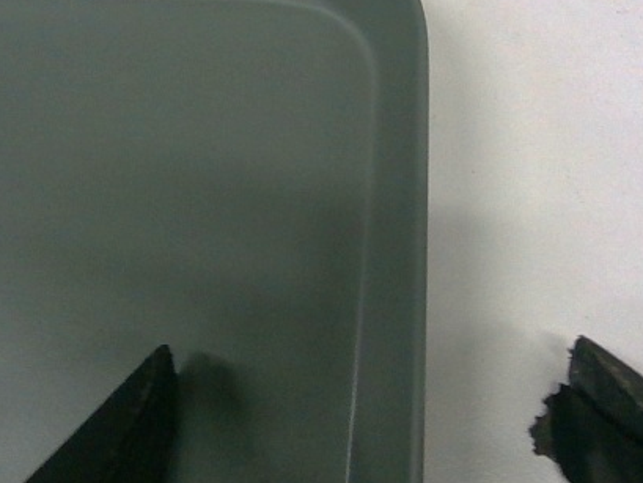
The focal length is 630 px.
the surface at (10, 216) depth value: 0.115 m
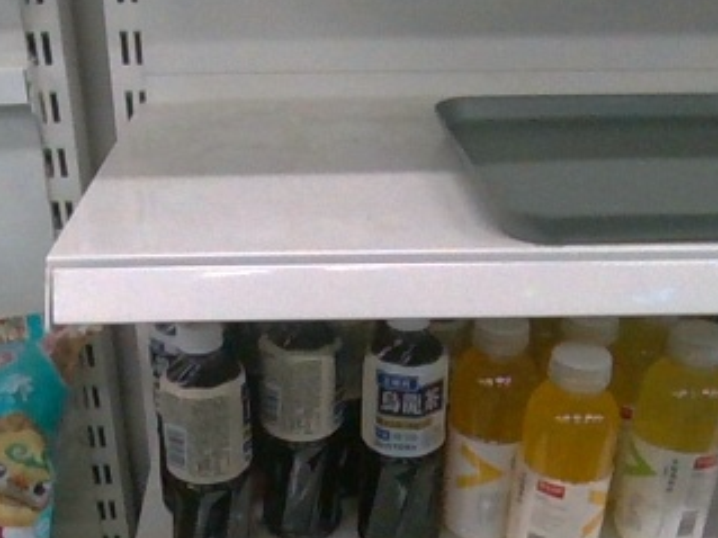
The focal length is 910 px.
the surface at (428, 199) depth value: 0.563 m
